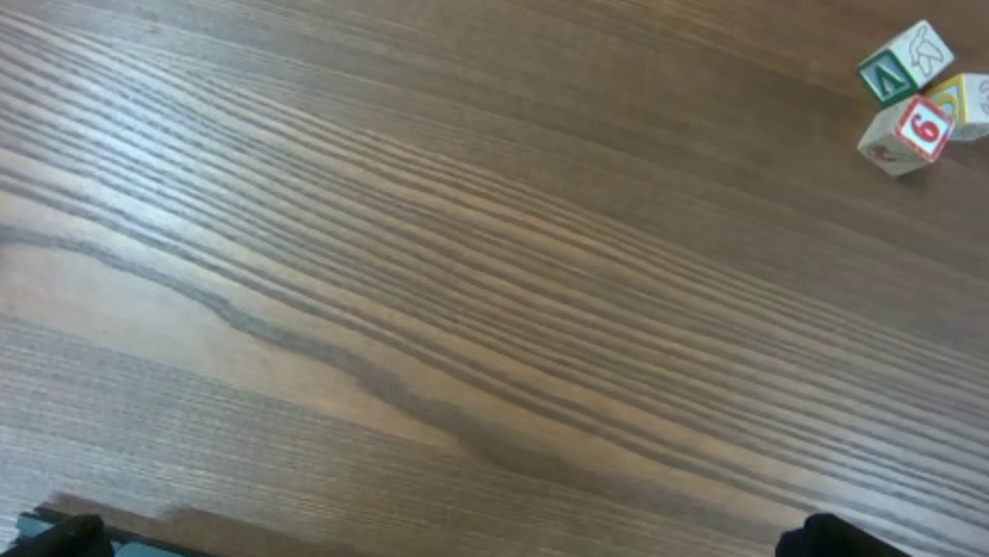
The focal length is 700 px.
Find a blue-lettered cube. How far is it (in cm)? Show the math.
Position in the image: (901, 68)
Opposite edges: (890, 44), (922, 87)
Size in the image = √((922 - 890)² + (87 - 44)²) = 54 px
Real size ≈ 3.0 cm
Distance from the camera = focal length × real size / size in the image = 700 × 3.0 / 54 = 38.9 cm
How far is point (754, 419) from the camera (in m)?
0.377
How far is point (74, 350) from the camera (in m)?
0.337
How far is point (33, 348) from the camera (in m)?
0.335
